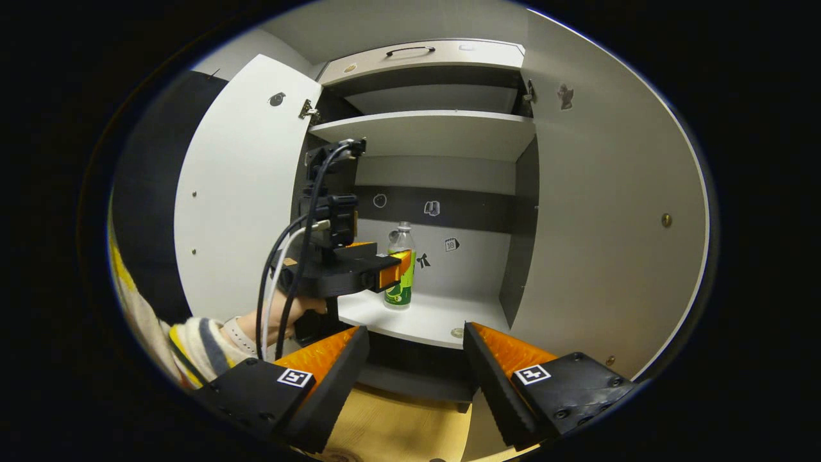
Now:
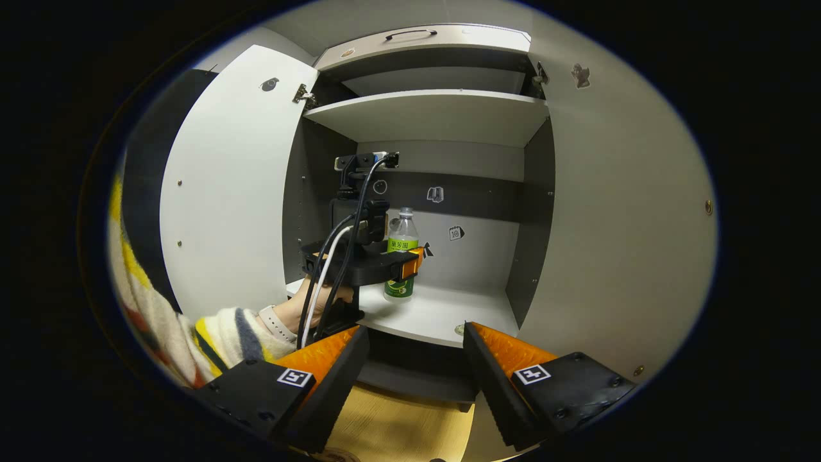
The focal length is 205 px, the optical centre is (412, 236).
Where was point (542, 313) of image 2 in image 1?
[529, 315]
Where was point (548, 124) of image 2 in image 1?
[535, 140]
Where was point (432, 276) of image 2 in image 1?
[428, 284]
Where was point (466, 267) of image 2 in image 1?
[461, 276]
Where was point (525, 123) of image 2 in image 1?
[515, 140]
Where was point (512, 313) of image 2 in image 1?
[505, 318]
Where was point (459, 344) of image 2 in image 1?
[458, 345]
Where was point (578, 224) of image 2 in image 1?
[557, 235]
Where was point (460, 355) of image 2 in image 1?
[459, 357]
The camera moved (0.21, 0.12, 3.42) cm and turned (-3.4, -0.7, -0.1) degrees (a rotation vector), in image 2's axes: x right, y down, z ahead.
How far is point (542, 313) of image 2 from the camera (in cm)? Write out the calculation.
Match in image 1: (529, 315)
Lens distortion: too large to triangulate
Depth by eye ≈ 19.8 cm
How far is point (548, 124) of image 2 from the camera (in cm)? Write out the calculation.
Match in image 1: (535, 140)
Lens distortion: too large to triangulate
Depth by eye ≈ 26.1 cm
